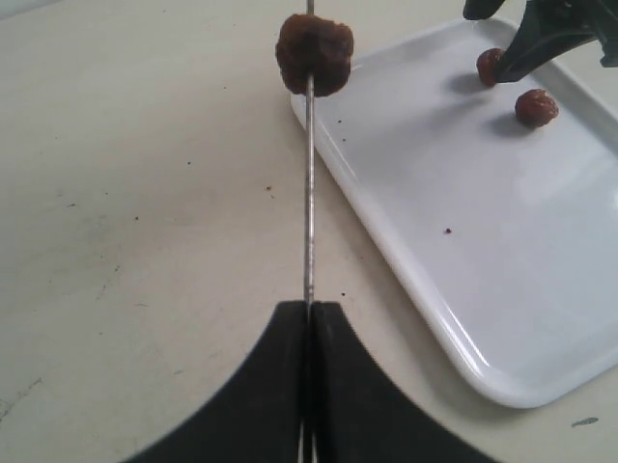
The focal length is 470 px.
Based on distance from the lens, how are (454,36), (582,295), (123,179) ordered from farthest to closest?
(454,36)
(123,179)
(582,295)

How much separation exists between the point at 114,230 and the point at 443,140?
22.3 centimetres

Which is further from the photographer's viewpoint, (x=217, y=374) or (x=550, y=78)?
(x=550, y=78)

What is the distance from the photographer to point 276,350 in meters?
0.090

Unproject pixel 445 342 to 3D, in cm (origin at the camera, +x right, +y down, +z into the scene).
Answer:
(7.1, 6.9, 24.6)

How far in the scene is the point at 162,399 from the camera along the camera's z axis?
0.800ft

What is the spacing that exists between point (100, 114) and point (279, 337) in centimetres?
31.1

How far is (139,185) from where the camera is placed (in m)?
0.316

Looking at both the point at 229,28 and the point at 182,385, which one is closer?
the point at 182,385

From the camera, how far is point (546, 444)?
22.7cm

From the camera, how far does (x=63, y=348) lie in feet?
0.854

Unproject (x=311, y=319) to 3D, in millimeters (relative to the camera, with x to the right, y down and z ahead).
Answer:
(1, 24, 104)

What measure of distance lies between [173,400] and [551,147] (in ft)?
0.915

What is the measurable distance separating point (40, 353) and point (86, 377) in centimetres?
3.1

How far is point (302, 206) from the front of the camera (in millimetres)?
302

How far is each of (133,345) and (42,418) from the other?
53 mm

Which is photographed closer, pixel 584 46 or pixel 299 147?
pixel 299 147

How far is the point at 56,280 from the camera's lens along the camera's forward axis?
28.2 centimetres

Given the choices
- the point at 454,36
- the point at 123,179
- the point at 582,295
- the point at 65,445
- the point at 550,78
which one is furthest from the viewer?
the point at 454,36

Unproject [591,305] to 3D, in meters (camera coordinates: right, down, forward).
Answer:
(0.154, 0.052, 0.261)

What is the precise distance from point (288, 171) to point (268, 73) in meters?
0.095

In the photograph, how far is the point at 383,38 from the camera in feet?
1.261

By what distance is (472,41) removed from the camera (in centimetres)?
37.5
